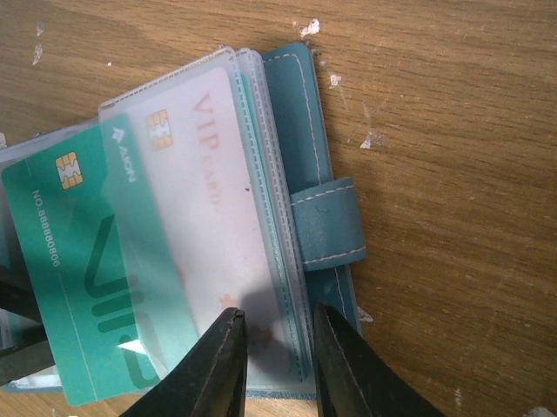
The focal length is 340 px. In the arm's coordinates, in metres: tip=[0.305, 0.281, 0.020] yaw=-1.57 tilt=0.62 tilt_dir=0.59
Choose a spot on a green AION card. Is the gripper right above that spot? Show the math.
Green AION card: pixel (58, 191)
Going straight down, the gripper lands at: (281, 326)
Gap right in the picture ≈ -0.076 m
Gap up in the picture ≈ 0.041 m
Picture right, in the arm's axes = (cos(yaw), sin(yaw)) = (cos(-1.57), sin(-1.57)) = (0.001, -1.000)
Picture up, in the arm's axes = (-sin(yaw), cos(yaw)) = (1.000, 0.001)
Move = gap right × picture right + gap up × picture up = -0.076 × (0.001, -1.000) + 0.041 × (1.000, 0.001) = (0.041, 0.076) m
Goal = tip + move = (0.305, 0.281) + (0.041, 0.076) = (0.346, 0.357) m
Distance to move = √(0.041² + 0.076²) = 0.086 m
Lined up (within 0.02 m)? 0.086 ≥ 0.02, so no
